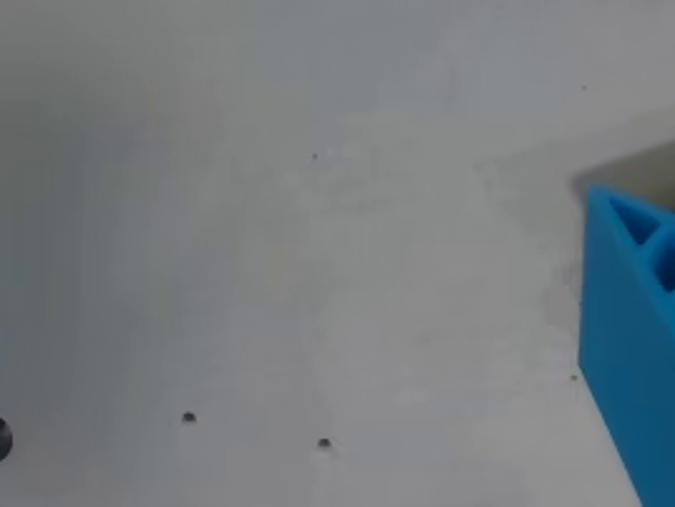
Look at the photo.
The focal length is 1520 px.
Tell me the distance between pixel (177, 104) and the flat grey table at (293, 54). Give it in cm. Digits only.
3.0
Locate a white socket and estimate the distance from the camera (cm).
no white socket in this image
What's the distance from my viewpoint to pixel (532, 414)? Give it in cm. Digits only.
39.6
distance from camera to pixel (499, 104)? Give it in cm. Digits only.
35.7
